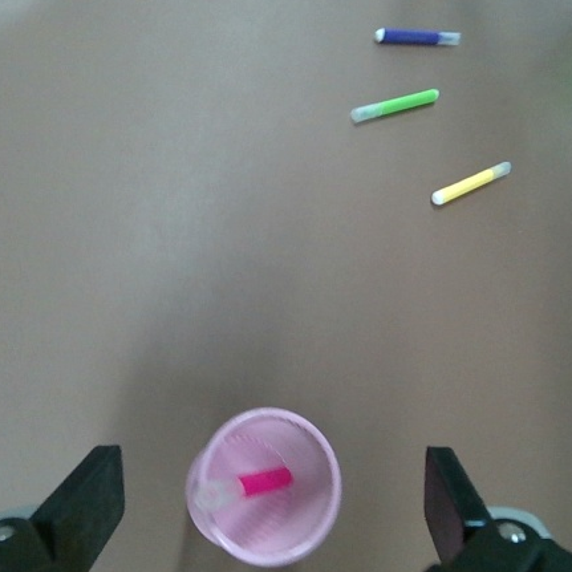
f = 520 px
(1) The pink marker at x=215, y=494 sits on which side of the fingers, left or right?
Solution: Left.
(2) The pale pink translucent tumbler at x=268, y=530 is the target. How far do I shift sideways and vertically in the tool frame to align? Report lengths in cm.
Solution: Left by 2.0 cm and down by 14.2 cm.
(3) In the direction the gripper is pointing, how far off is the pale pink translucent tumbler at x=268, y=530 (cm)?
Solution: 21.0 cm.
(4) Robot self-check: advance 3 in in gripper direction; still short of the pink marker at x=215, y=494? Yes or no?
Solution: Yes.
